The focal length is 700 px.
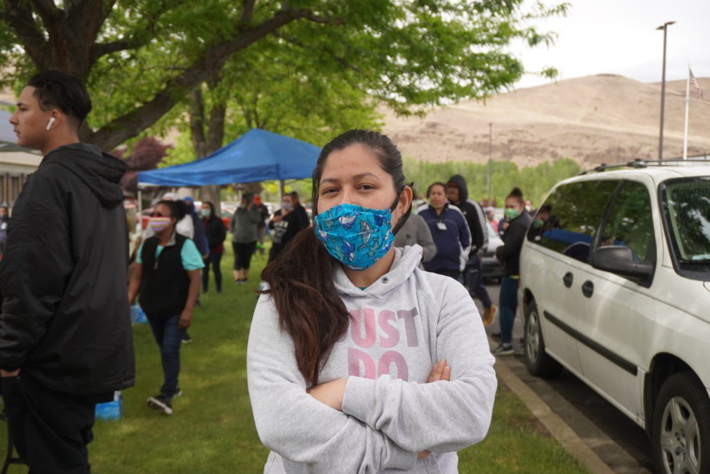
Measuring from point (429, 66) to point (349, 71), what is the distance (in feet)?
8.10

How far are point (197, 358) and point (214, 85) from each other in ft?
24.8

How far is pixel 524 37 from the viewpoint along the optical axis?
10.8 meters

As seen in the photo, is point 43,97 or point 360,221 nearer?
point 360,221

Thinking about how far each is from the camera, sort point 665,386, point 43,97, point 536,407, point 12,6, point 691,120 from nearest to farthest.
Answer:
point 43,97
point 665,386
point 536,407
point 12,6
point 691,120

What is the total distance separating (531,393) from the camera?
19.5ft

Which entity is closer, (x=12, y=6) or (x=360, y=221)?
(x=360, y=221)

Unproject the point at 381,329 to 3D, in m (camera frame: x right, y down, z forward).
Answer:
(0.07, 0.24, 1.79)

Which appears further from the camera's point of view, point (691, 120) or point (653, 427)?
point (691, 120)

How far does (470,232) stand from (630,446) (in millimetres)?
3373

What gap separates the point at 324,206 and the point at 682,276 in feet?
8.83

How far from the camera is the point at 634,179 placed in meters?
4.97

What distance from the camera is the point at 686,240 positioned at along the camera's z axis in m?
4.09

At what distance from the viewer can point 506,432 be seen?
4.95 meters

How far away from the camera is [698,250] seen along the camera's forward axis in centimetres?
399

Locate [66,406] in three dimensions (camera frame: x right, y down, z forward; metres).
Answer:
(-1.18, 0.69, 2.86)

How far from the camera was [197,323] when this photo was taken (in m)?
9.86

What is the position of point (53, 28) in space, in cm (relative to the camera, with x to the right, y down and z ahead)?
(-282, -195, 654)

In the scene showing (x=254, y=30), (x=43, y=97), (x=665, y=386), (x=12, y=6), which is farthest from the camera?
(x=254, y=30)

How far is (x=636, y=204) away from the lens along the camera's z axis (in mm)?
4766

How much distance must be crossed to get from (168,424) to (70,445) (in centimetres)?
256

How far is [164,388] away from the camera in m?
5.68

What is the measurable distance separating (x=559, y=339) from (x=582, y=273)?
2.50 feet
